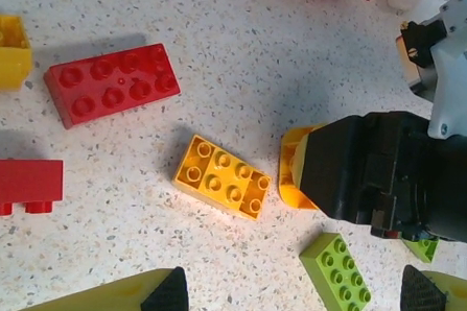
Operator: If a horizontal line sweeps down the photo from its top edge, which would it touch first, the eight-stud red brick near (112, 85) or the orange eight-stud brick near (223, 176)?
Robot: the eight-stud red brick
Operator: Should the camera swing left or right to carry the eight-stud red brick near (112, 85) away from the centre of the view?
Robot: right
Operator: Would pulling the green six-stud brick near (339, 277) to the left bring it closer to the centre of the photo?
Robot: yes
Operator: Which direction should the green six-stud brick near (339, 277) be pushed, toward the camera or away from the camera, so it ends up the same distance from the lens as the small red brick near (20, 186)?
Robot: toward the camera
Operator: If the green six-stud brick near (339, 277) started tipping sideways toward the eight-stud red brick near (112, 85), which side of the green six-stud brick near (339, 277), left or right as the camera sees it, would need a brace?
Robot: left
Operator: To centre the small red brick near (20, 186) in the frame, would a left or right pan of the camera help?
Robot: left
